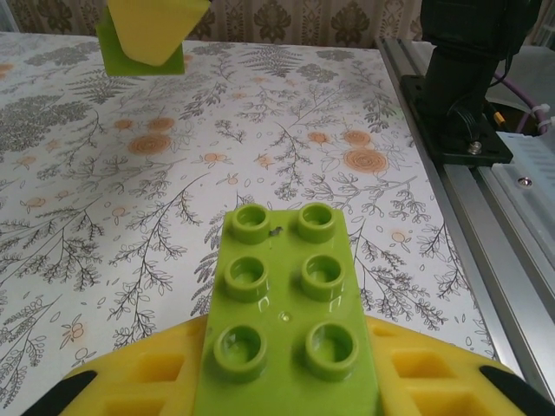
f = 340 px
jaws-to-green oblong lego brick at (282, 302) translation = 0 centimeters left, then 2 centimeters up, then 1 centimeter back
